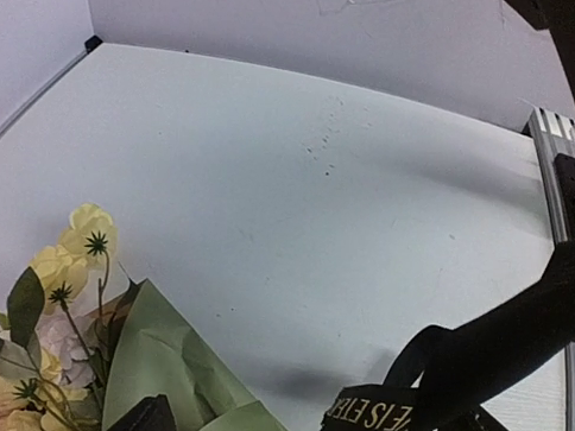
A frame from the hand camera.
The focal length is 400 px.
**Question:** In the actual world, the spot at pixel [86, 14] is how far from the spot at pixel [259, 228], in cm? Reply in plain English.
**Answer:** The real-world distance between the spot at pixel [86, 14] and the spot at pixel [259, 228] is approximately 52.8 centimetres.

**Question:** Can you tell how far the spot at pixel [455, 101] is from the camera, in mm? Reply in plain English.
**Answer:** From where the picture was taken, the spot at pixel [455, 101] is about 538 millimetres away.

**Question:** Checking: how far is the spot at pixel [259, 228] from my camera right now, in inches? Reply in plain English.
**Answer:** The z-distance from the camera to the spot at pixel [259, 228] is 15.0 inches.

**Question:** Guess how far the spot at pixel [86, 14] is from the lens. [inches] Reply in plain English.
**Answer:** Relative to the camera, the spot at pixel [86, 14] sits at a depth of 23.1 inches.

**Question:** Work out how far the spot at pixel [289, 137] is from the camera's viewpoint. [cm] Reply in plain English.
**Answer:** From the viewpoint of this photo, the spot at pixel [289, 137] is 46.3 centimetres away.

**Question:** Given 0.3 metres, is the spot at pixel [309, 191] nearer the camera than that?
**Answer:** no

